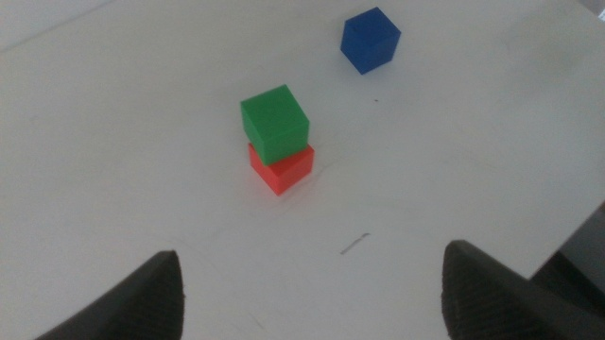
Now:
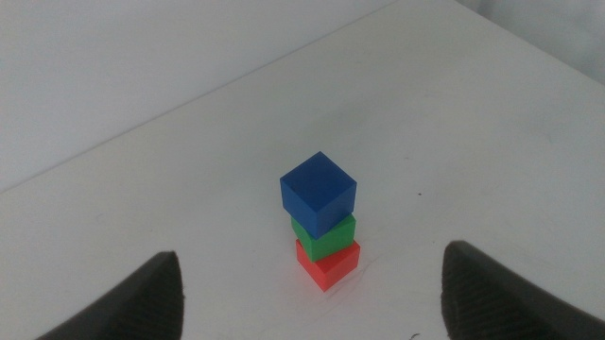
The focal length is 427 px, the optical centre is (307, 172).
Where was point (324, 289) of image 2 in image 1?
[278, 193]
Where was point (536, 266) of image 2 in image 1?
[484, 170]
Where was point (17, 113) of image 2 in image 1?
out of view
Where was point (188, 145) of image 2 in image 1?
[129, 44]
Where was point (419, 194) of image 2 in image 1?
[376, 100]
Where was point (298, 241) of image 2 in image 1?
[250, 144]
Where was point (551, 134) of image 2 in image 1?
[510, 41]
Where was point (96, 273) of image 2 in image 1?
[34, 179]
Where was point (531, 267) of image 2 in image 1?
[480, 171]
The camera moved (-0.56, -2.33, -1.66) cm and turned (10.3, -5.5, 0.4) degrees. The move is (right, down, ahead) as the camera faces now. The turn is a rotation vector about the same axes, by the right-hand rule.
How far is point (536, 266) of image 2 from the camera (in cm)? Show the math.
Match in image 1: (484, 170)
Lens distortion: small
Corrected for the turn = (484, 170) rotated by (-10.3, 5.5, -0.4) degrees = (538, 248)
Parallax in y = 248 - 266 = -18 px
Pixels from centre = 248 - 172 = 76 px
Depth = (focal length * move down - pixels from centre * move ahead) / parallax = (427 * (-2.33) - 76 * (-1.66)) / (-18) = (-994.91 - (-126.16)) / (-18) = -868.75 / (-18) = 48.3 cm
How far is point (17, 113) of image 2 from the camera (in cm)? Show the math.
Match in image 1: out of view, so can't triangulate
Depth ≈ 52.1 cm
